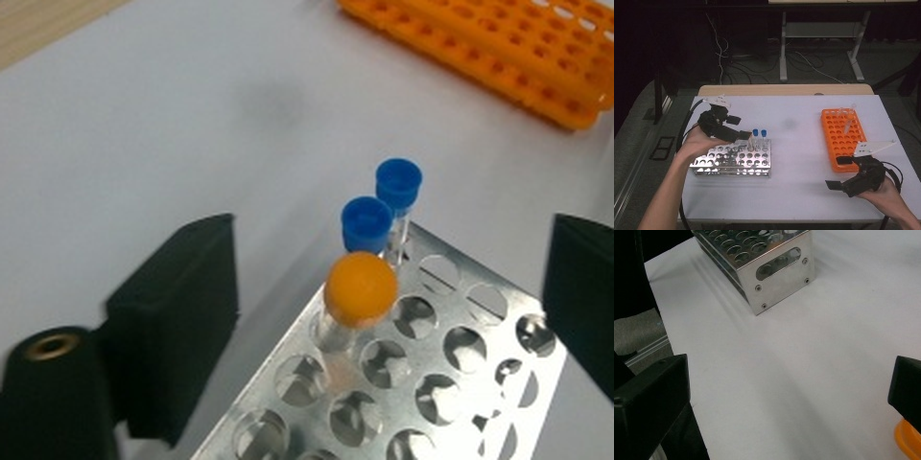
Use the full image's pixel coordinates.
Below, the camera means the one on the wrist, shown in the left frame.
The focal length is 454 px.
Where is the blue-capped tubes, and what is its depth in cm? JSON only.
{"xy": [380, 208], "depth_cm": 14.7}
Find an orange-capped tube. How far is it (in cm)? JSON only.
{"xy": [359, 287], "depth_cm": 13.0}
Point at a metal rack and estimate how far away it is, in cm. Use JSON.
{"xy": [410, 402], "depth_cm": 16.7}
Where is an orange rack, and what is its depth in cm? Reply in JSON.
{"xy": [491, 30], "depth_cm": 35.6}
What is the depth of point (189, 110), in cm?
31.8
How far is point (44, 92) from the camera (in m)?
0.30
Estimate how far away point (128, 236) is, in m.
0.26
